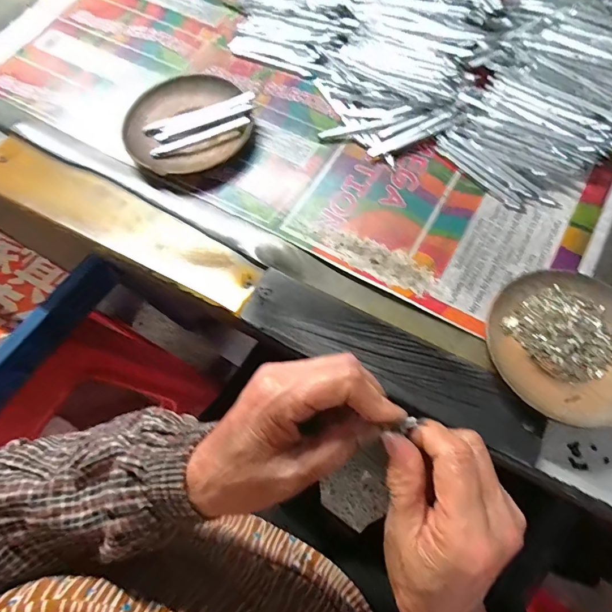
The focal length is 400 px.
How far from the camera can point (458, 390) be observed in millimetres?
271

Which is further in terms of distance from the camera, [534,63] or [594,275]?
[534,63]

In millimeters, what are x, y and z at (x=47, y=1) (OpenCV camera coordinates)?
(-287, -339, 487)

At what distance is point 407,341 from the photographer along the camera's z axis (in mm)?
289

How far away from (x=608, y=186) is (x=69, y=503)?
465 millimetres

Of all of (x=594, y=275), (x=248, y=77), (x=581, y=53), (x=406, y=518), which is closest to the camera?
(x=406, y=518)

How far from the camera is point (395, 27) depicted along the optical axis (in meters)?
0.388

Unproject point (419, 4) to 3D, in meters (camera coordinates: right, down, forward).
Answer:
(0.107, -0.280, 0.386)

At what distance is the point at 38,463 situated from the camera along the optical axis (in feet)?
0.863

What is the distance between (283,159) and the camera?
1.248ft

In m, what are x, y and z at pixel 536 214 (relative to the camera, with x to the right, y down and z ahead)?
(0.195, -0.076, 0.331)

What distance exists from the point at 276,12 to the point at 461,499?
1.572 feet

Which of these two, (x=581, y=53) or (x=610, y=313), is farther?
(x=581, y=53)

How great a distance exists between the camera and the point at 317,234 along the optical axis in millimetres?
339

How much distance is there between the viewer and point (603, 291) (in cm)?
29.8

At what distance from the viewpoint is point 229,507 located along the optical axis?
20.9 centimetres

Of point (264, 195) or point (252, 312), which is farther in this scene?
point (264, 195)

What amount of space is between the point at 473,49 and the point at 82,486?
0.467 m

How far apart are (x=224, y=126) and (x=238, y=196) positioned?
0.069 m

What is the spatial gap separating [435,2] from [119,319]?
0.900 m

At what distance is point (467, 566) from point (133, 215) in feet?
1.130

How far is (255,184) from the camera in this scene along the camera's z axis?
1.211 feet

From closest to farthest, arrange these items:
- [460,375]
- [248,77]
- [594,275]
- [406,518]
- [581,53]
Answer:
[406,518]
[460,375]
[594,275]
[581,53]
[248,77]
